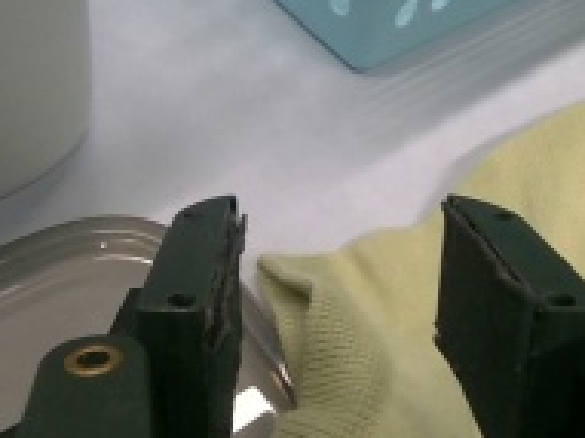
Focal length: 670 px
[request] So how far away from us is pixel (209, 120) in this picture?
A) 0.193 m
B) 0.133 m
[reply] A)
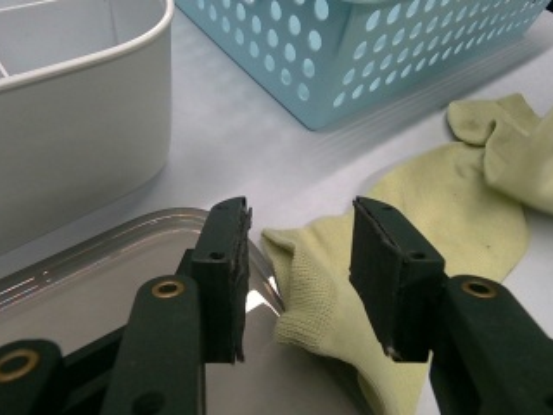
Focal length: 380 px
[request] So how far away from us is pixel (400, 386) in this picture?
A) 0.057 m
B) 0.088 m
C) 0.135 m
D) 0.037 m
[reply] C)
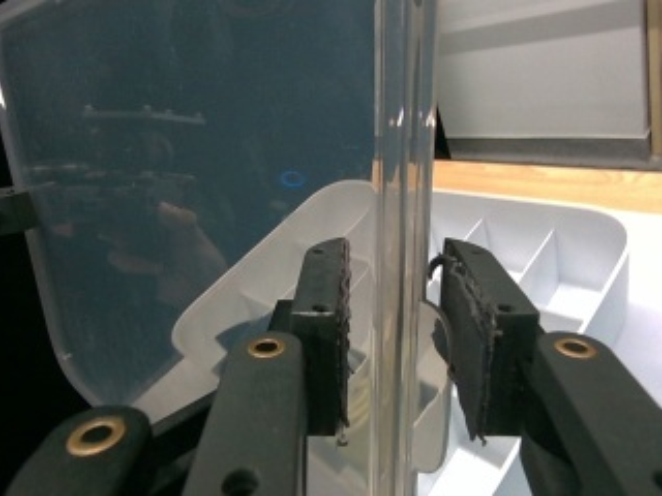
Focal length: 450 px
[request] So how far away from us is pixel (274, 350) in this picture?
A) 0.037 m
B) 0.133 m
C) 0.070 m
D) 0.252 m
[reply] C)
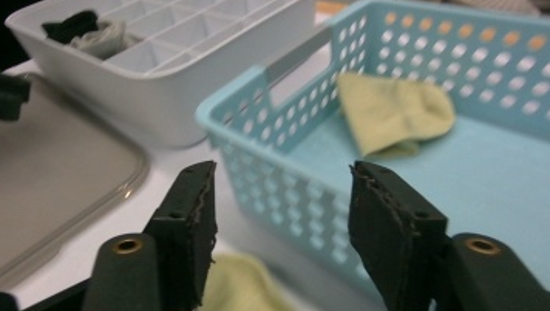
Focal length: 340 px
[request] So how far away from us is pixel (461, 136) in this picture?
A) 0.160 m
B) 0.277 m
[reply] B)
